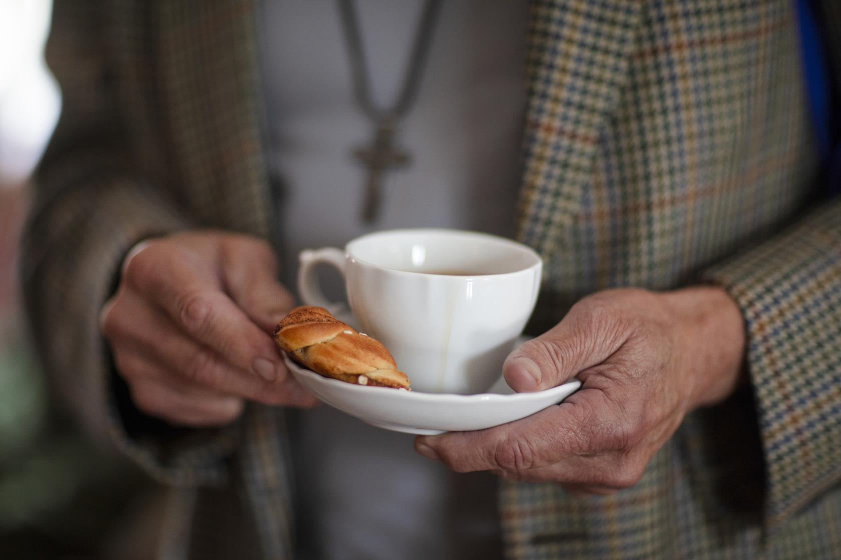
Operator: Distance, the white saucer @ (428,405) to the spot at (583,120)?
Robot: ~22.2 cm.
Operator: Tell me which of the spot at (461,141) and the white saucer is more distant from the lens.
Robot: The spot at (461,141).
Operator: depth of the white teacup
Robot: ~34.0 cm.
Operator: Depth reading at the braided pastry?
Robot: ~32.2 cm.
